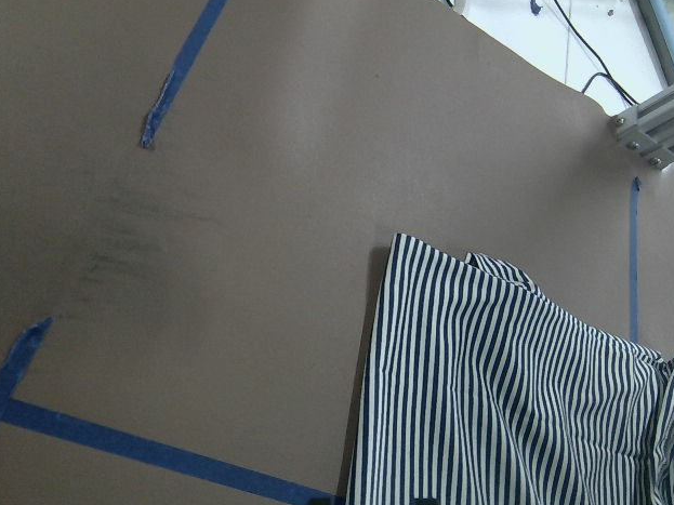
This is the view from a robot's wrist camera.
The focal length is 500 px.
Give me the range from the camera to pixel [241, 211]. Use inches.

11.6 in.

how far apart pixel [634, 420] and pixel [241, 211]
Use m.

0.333 m.

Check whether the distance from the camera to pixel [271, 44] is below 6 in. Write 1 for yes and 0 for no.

0

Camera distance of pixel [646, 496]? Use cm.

36.2 cm.

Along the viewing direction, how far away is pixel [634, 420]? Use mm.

382 mm.

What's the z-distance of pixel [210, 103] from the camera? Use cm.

30.8 cm.

